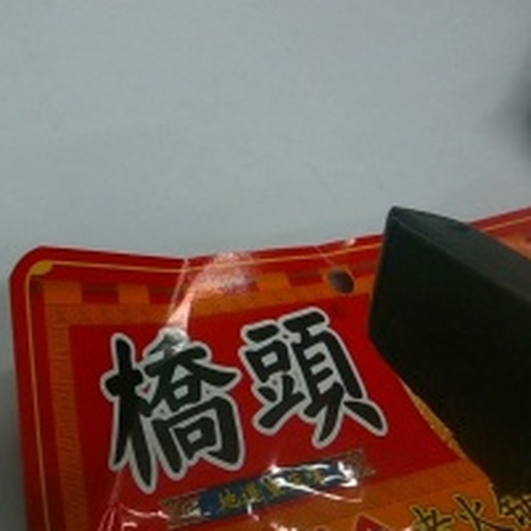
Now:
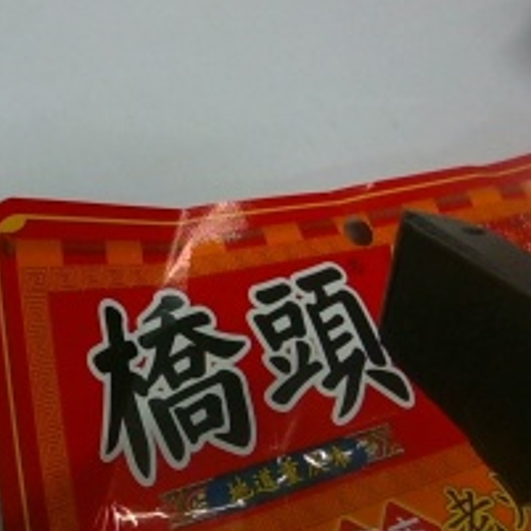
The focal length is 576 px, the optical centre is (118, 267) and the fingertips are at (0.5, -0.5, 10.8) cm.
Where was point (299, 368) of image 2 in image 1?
[284, 398]
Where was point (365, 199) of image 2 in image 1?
[348, 253]
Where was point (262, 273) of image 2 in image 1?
[254, 315]
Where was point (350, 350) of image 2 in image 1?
[329, 383]
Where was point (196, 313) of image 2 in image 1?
[194, 347]
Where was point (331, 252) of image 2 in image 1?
[316, 298]
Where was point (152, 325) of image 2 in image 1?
[156, 356]
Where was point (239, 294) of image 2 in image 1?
[232, 332]
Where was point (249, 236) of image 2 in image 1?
[243, 283]
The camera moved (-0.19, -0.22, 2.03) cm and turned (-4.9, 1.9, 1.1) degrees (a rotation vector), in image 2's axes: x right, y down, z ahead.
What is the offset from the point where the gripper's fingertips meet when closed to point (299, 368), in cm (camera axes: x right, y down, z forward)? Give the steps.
Match in image 1: (284, 398)
Lens distortion: small
Without the rotation = (284, 398) rotated by (4.9, -1.9, -1.1) degrees = (263, 343)
Disparity in x = 263 - 299 = -36 px
Pixels from centre = 263 - 118 = 145 px
Depth = (focal length * move right - pixels from centre * move ahead) / disparity = (576 * (-0.19) - 145 * 2.03) / (-36) = (-109.44 - 294.35) / (-36) = -403.79 / (-36) = 11.2 cm
Right of the camera = (x - centre x) * depth / focal length = (299 - 118) * 11.2 / 576 = 3.5 cm
Down from the camera = (y - centre y) * depth / focal length = (368 - 267) * 11.2 / 576 = 2.0 cm
From the fingertips = (right, down, depth) - fingertips = (3.5, 2.0, 11.2) - (0.5, -0.5, 10.8) = (3.0, 2.5, 0.4) cm
Between the fingers? no
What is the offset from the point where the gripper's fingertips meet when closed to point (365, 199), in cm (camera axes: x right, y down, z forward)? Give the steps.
Match in image 1: (348, 253)
Lens distortion: small
Without the rotation = (348, 253) rotated by (4.9, -1.9, -1.1) degrees = (327, 200)
Disparity in x = 327 - 365 = -38 px
Pixels from centre = 327 - 118 = 209 px
Depth = (focal length * move right - pixels from centre * move ahead) / disparity = (576 * (-0.19) - 209 * 2.03) / (-38) = (-109.44 - 424.27) / (-38) = -533.71 / (-38) = 14.0 cm
Right of the camera = (x - centre x) * depth / focal length = (365 - 118) * 14.0 / 576 = 6.0 cm
Down from the camera = (y - centre y) * depth / focal length = (199 - 267) * 14.0 / 576 = -1.7 cm
From the fingertips = (right, down, depth) - fingertips = (6.0, -1.7, 14.0) - (0.5, -0.5, 10.8) = (5.5, -1.2, 3.2) cm
Between the fingers? no
